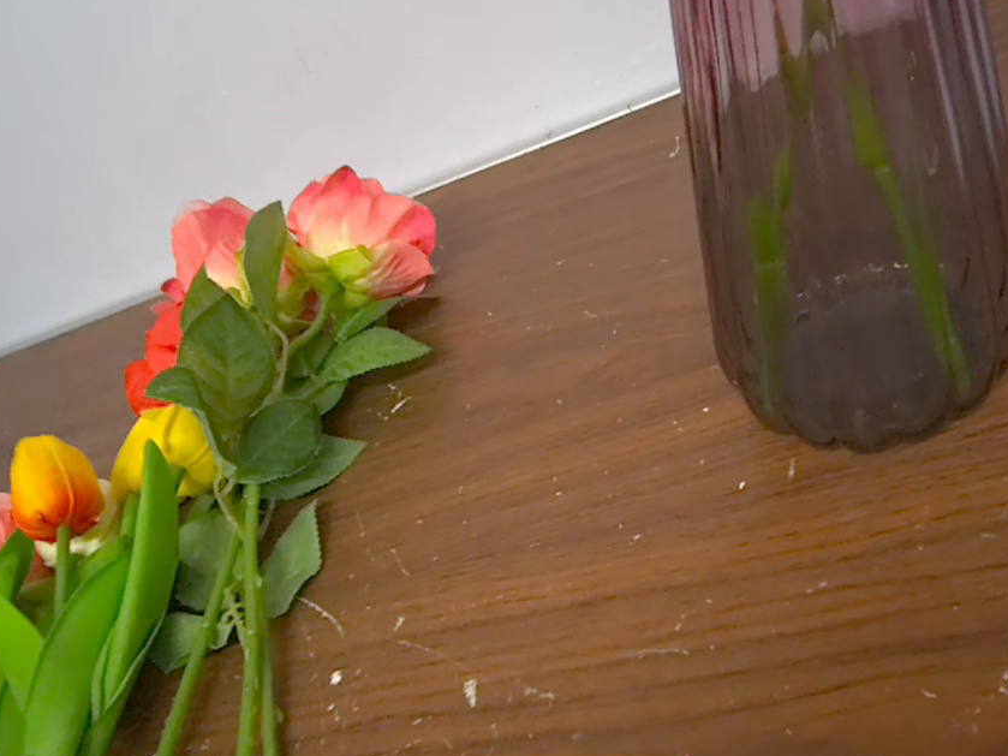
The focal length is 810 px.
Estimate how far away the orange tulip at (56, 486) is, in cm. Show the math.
True span ≈ 4.1 cm
Opposite edges: (53, 437), (60, 529)
Apparent span = √((60 - 53)² + (529 - 437)²) = 92 px
Distance = focal length × true span / apparent span = 810 × 4.1 / 92 = 36.1 cm
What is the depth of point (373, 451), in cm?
37.9
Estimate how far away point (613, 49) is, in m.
0.493
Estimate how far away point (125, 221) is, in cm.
57.8
